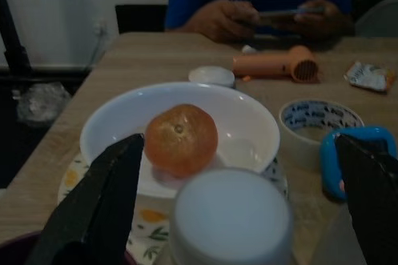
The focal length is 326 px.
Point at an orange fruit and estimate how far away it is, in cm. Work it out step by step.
Pixel: (181, 140)
Opposite edges: (147, 156), (216, 128)
Size in pixels = sqrt((216 - 147)^2 + (156 - 128)^2) = 74 px
Real size ≈ 6.1 cm
Distance from the camera = focal length * real size / size in pixels = 326 * 6.1 / 74 = 26.9 cm
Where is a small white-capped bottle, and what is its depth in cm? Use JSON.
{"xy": [231, 238], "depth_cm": 9.3}
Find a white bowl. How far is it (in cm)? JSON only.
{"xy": [240, 129], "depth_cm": 30.5}
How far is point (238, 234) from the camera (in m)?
0.09
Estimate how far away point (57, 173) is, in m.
0.31
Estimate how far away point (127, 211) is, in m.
0.09
